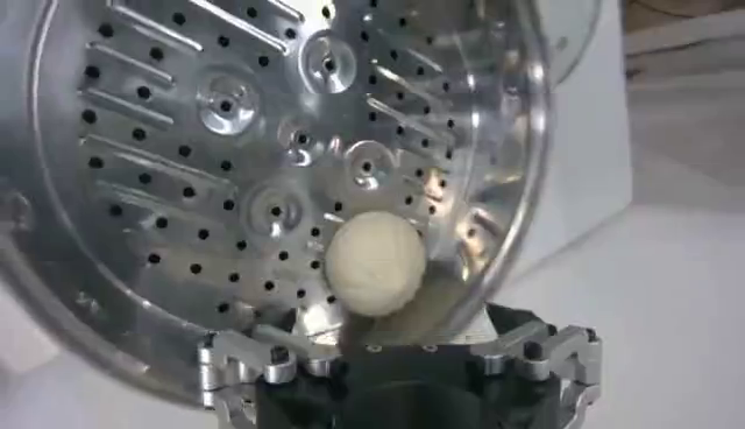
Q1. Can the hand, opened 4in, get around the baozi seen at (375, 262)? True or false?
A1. true

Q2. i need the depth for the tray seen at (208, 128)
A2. About 0.234m.

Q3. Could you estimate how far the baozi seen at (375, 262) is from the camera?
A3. 0.265m from the camera.

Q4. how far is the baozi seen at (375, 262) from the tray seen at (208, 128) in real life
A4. Close to 0.135m.

